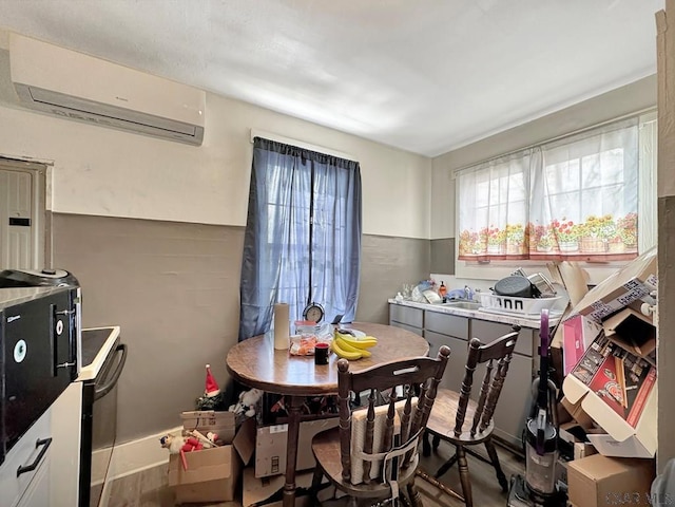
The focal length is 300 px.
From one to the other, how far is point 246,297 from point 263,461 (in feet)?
3.47

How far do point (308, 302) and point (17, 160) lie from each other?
2.01 m

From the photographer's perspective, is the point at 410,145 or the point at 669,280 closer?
the point at 669,280

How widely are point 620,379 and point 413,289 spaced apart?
6.60 feet

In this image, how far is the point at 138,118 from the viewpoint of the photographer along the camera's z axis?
1.78 m

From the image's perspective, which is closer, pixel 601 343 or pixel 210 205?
pixel 601 343

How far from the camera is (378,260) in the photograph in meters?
3.14

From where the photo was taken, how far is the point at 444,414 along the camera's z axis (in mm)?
1655

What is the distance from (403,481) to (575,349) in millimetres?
1079

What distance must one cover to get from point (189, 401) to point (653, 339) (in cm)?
256

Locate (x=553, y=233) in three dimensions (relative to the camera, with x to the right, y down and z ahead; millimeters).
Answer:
(1706, -154, 2375)

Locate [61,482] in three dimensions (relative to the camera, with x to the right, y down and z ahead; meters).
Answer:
(-0.97, 0.81, 1.06)

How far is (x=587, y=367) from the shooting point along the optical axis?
1315 mm

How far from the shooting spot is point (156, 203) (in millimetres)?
2008

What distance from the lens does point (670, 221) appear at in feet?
2.56

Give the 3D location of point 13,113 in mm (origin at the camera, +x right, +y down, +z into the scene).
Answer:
(-1777, -766, 1646)

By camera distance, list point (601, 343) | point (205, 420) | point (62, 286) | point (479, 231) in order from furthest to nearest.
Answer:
point (479, 231)
point (205, 420)
point (601, 343)
point (62, 286)

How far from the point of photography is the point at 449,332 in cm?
250

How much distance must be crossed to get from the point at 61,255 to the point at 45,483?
1246 millimetres

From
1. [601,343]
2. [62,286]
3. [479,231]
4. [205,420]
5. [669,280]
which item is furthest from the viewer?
[479,231]

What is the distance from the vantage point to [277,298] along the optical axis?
2.40m

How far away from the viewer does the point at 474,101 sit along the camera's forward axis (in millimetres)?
2314

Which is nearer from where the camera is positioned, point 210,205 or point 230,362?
point 230,362
